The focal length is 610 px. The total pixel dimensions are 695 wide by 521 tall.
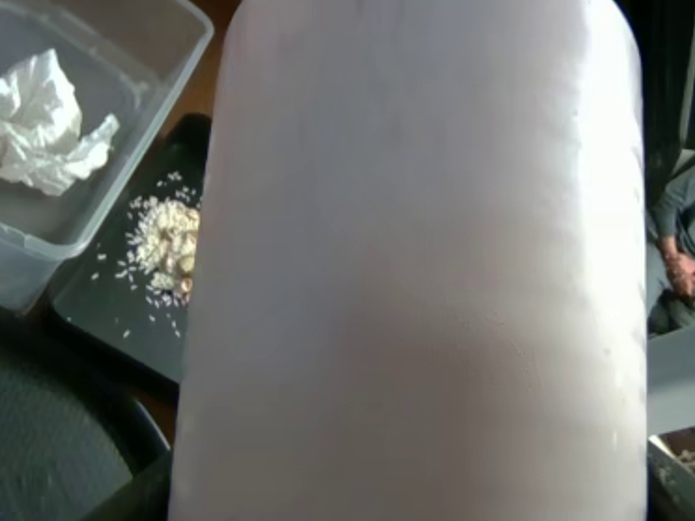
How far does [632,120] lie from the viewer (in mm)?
85

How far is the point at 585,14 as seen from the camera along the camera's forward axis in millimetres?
79

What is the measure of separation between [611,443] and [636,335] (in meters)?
0.02

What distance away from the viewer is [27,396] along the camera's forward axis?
417mm

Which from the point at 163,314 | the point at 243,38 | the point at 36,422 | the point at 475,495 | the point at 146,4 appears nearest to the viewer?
the point at 475,495

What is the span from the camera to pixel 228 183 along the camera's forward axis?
8.0cm

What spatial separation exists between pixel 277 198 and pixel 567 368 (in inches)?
1.51

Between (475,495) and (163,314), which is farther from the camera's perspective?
(163,314)

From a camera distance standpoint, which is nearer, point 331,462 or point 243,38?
point 331,462

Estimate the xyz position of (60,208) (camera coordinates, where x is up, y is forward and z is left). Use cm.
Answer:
(4.1, 49.7, 22.1)

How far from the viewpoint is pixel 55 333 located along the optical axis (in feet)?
1.41

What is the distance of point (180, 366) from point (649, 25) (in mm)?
449

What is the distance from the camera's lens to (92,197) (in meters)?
0.52

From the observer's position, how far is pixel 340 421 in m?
0.06

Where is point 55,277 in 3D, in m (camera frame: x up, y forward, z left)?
(-0.011, 0.435, 0.197)

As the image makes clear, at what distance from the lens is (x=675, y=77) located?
4.42 inches

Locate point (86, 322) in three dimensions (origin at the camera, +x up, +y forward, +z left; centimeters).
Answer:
(-4.5, 47.0, 19.0)

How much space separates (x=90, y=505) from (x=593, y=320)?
6.9cm

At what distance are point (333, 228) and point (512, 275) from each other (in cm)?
2.1

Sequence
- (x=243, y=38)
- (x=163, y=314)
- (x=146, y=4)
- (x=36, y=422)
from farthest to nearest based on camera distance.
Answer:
(x=146, y=4) → (x=163, y=314) → (x=36, y=422) → (x=243, y=38)

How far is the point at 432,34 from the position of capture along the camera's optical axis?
0.235 feet

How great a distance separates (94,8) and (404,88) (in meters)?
0.61

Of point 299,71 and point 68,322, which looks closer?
point 299,71
